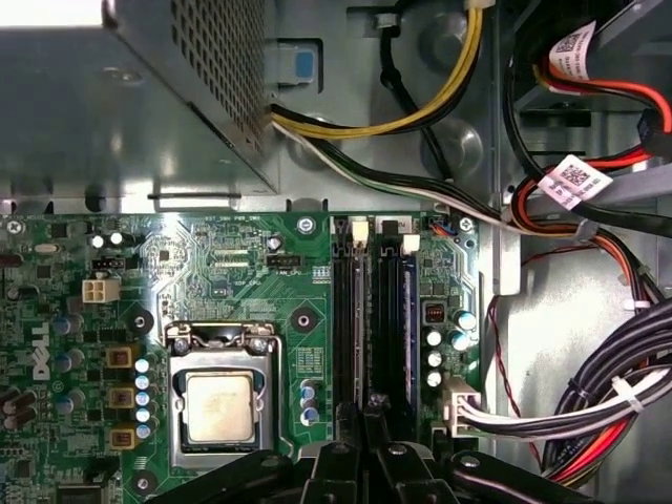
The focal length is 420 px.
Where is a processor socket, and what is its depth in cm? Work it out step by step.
Location: (221, 414)
Edge pixels: (219, 372), (221, 443)
Size in the image = sqrt((221 - 219)^2 + (443 - 372)^2) = 71 px
Actual size: about 3.3 cm
Distance from the camera = focal length * actual size / size in the image = 420 * 3.3 / 71 = 19.5 cm
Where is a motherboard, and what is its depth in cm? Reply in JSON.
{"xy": [175, 343], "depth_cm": 18.8}
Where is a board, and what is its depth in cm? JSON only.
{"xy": [181, 267], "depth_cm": 19.0}
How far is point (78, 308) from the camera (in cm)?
18.9
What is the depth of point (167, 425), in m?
0.189
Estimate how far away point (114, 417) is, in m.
0.190
